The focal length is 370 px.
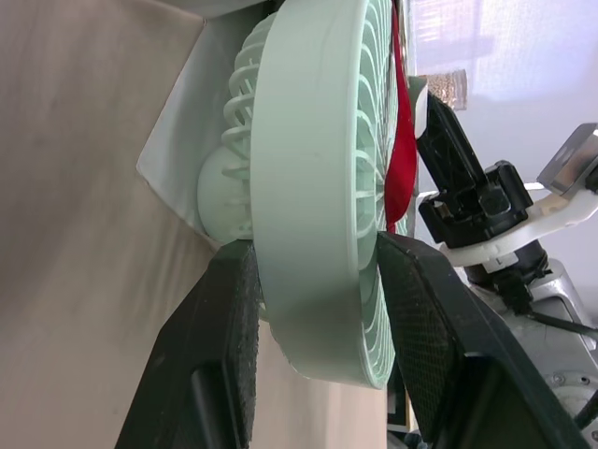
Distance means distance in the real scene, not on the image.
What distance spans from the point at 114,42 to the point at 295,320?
11.0 cm

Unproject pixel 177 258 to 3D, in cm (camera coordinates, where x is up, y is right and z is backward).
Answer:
(-1.4, -5.2, -15.5)

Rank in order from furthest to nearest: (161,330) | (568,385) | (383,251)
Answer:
1. (568,385)
2. (383,251)
3. (161,330)

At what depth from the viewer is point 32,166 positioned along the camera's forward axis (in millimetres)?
101

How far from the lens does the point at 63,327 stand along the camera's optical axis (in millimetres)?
110

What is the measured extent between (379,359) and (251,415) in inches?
1.99

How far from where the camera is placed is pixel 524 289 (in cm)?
21.7

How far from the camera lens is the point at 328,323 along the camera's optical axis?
8.9 cm

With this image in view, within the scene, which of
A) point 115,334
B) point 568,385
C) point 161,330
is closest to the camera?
point 161,330

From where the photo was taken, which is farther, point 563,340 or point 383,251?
point 563,340

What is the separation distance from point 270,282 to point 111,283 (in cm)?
7.1

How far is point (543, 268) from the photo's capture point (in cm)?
21.7

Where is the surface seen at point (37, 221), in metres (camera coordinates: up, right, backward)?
(0.001, -0.074, -0.103)

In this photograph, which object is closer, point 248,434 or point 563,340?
point 248,434

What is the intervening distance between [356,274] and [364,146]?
0.109 ft

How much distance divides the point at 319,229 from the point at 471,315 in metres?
0.034

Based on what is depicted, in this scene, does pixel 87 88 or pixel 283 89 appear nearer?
pixel 283 89

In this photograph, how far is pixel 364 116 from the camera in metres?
0.089

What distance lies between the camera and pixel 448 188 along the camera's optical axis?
23.0cm

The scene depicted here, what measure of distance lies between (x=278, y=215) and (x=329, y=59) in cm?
3.7

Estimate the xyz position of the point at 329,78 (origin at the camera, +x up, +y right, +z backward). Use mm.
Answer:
(32, 7, -81)

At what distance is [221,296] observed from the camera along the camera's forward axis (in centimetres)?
6.8

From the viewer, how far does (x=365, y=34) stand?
0.293ft
